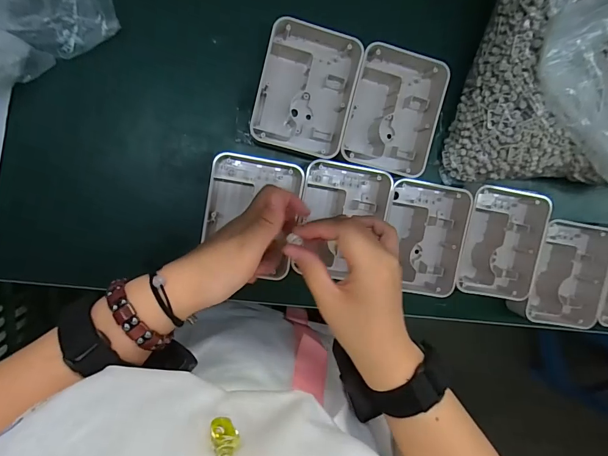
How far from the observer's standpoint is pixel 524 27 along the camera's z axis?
0.37 m

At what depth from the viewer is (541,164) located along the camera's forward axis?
1.400ft

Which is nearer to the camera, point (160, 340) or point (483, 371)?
point (160, 340)

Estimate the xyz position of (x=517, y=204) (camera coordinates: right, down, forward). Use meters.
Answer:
(0.262, -0.029, 0.475)

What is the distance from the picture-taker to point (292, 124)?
0.43m

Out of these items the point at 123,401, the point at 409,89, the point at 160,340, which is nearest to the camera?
the point at 123,401

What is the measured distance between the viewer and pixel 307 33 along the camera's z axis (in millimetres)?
410

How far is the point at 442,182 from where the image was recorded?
0.47 metres

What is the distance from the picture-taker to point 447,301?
49.9cm

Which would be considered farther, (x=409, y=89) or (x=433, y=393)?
(x=409, y=89)

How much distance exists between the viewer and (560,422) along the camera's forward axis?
133.4 cm

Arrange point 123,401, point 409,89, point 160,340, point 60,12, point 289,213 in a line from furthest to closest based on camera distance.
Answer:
1. point 409,89
2. point 60,12
3. point 289,213
4. point 160,340
5. point 123,401

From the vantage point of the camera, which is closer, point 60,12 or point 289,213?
point 289,213

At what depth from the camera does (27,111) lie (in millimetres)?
384

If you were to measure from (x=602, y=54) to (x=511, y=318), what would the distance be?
12.16 inches

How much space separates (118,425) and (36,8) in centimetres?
40.3

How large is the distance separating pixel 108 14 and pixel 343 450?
43.2 centimetres

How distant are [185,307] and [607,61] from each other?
19.31 inches

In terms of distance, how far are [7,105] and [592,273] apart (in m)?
0.71

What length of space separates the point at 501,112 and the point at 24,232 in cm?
53.3

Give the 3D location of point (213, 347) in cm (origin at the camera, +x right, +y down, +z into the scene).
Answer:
(-8.3, 11.0, 34.1)

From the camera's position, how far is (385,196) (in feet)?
1.40

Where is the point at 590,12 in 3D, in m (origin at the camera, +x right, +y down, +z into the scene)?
(0.246, -0.186, 0.334)
